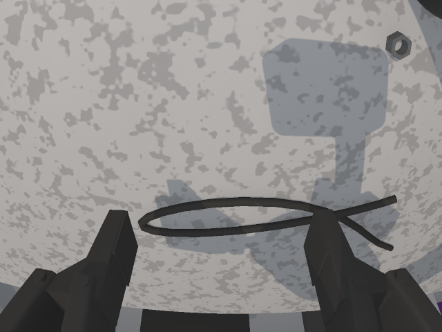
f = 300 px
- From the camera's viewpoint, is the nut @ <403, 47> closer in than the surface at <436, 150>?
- yes
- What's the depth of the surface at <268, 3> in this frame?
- 9.2 centimetres
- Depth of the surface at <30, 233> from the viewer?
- 17.4 centimetres
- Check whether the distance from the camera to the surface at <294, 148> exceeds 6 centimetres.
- yes
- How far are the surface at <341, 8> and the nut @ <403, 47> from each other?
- 3.2 centimetres
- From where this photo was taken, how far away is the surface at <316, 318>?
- 124.9 centimetres
